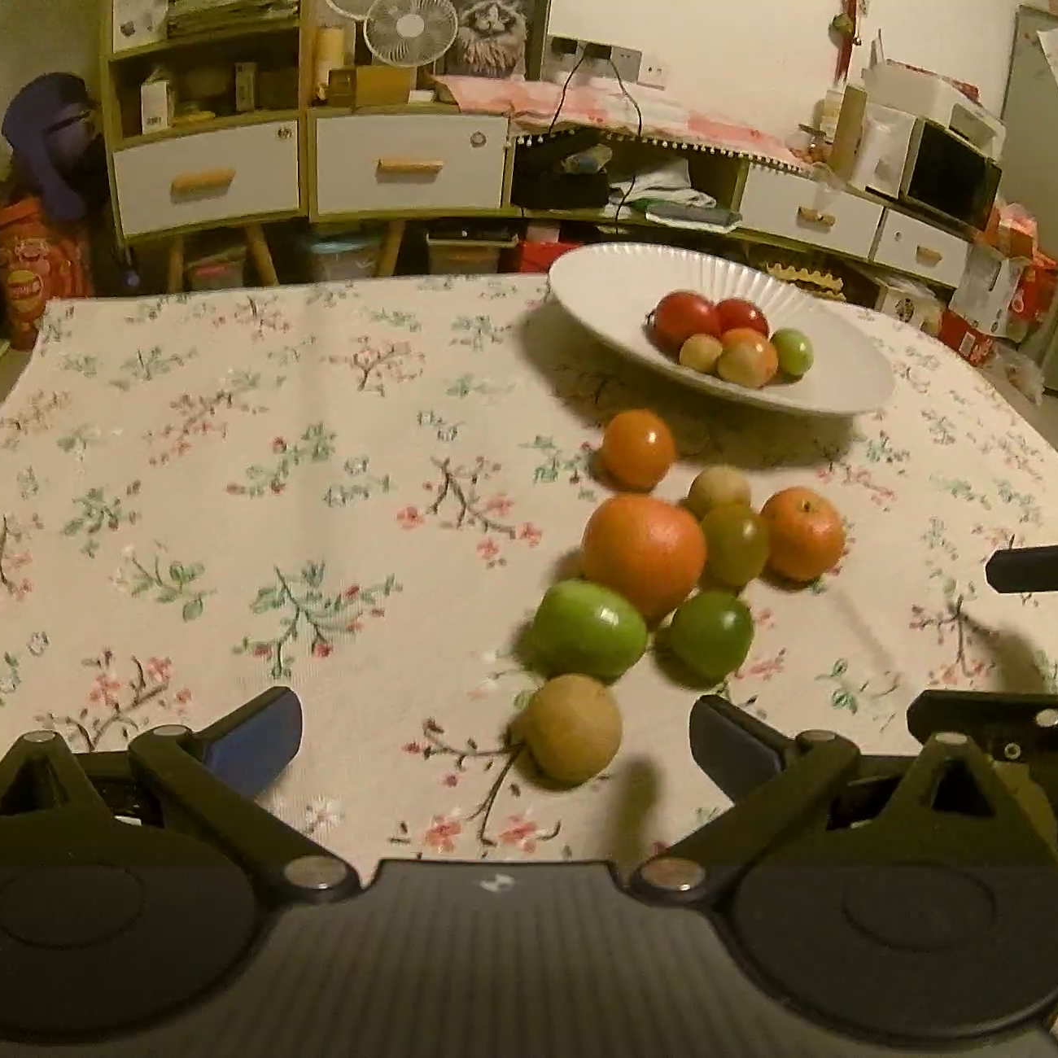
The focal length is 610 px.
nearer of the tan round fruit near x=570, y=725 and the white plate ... the tan round fruit
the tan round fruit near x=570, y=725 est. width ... 2.6 centimeters
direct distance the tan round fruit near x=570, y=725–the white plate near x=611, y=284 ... 29.1 centimeters
